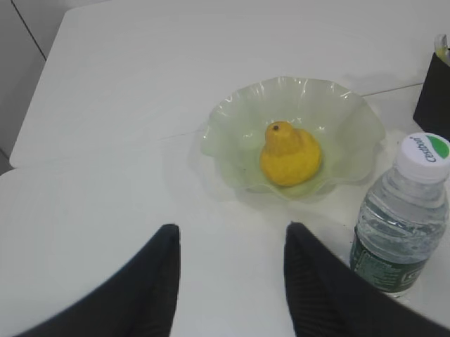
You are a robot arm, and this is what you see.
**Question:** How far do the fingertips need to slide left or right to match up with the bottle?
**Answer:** right: 0.123 metres

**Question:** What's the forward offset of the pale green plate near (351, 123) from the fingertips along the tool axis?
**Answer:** 0.339 metres

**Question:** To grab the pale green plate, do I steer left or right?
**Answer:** right

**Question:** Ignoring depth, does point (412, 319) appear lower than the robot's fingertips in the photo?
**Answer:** yes

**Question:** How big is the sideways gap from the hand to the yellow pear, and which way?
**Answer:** right: 0.070 metres

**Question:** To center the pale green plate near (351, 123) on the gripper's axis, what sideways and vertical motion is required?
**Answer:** right: 0.160 metres, down: 0.048 metres

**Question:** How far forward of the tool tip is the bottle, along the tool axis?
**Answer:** 0.117 metres

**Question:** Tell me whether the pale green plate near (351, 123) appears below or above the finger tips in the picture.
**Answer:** above

